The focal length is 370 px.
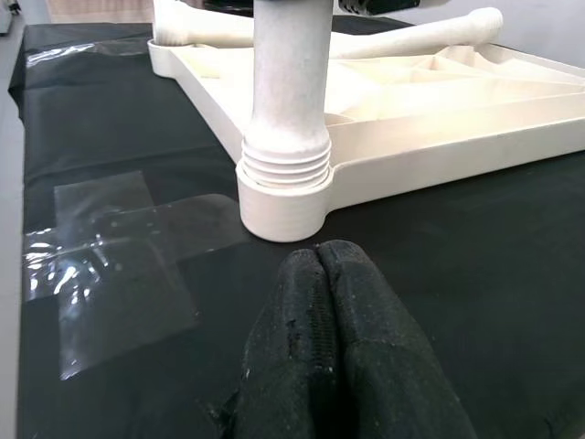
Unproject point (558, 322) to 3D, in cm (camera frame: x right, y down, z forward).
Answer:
(13.8, 5.4, 19.5)

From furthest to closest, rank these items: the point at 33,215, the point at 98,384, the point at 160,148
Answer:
the point at 160,148
the point at 33,215
the point at 98,384

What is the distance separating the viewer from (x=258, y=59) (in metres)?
0.176

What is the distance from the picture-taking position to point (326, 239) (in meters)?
0.227

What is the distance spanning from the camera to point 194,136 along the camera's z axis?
0.324m

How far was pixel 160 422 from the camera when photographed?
0.136 m

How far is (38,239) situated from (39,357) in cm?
8.4

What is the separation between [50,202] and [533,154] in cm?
36.9

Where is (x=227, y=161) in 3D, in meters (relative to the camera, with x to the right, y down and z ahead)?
(-0.054, -0.047, 0.295)

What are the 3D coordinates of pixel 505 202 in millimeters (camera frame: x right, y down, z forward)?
(159, -13, 280)

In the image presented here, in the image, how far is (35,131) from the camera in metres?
0.315

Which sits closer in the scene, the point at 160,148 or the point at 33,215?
the point at 33,215

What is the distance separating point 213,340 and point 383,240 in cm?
12.0

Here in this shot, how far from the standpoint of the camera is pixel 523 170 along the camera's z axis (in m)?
0.322

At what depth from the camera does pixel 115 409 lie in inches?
5.50

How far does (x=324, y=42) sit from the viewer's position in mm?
172

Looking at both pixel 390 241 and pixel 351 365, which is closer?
pixel 351 365

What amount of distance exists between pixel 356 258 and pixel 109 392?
123 millimetres

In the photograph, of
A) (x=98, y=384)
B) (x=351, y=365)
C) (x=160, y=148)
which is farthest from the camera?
(x=160, y=148)

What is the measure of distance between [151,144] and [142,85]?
0.140 m

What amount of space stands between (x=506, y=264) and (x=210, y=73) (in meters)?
0.345

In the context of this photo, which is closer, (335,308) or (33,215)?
(335,308)

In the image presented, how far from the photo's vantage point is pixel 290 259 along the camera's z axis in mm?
85
